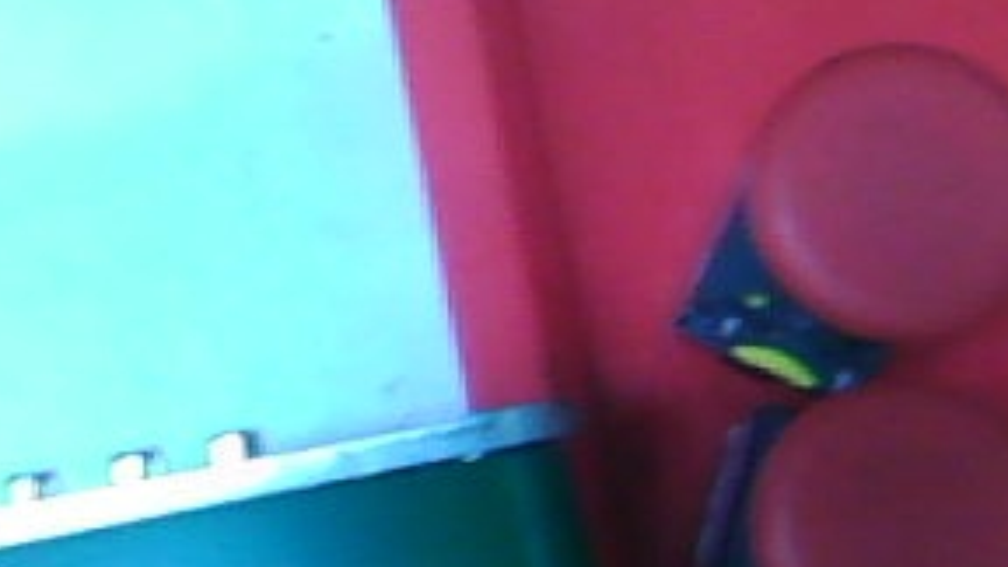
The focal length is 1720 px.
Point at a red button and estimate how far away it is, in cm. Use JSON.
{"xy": [901, 180], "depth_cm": 21.7}
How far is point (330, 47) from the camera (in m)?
0.298
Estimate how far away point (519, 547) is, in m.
0.224
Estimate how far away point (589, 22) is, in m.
0.297
